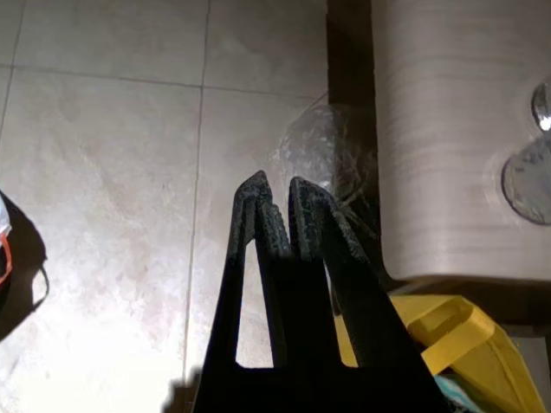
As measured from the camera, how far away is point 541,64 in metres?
0.554

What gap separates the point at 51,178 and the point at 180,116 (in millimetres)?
221

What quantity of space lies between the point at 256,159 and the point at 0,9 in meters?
0.479

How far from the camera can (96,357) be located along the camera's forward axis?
76.2 centimetres

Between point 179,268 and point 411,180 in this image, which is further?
point 179,268

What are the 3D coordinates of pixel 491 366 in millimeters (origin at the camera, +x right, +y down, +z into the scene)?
(206, 154, 544)

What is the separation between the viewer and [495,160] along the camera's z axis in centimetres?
51.2

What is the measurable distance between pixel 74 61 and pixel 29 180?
0.684 feet

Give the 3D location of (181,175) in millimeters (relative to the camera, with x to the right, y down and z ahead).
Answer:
(-148, -48, 864)

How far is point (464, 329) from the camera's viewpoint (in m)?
0.526

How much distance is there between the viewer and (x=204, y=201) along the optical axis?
2.822ft

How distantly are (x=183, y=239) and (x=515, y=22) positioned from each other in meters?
0.517

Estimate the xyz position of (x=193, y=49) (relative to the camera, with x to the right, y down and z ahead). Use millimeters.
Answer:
(-138, -260, 926)

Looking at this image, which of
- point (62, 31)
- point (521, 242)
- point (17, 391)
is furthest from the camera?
point (62, 31)

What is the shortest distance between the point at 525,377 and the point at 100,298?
550mm

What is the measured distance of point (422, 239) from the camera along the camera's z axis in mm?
485

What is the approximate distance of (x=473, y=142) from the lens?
20.16 inches

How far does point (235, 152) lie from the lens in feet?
2.928

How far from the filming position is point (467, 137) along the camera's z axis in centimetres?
51.2

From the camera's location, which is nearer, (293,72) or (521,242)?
(521,242)

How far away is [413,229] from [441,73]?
0.493ft

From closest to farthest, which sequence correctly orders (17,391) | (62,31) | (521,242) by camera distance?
1. (521,242)
2. (17,391)
3. (62,31)
